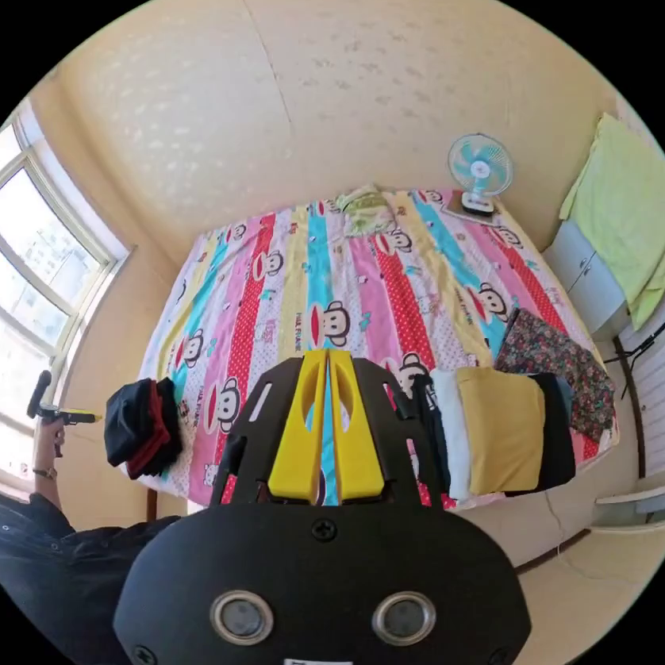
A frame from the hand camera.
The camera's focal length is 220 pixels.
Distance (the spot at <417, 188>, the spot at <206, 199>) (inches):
55.9
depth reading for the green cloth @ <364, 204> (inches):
45.1
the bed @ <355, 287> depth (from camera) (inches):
36.2
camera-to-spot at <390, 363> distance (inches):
28.0
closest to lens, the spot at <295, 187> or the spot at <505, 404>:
spot at <505, 404>
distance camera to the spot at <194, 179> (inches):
45.0
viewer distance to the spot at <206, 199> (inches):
50.3
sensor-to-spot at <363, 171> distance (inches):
47.3
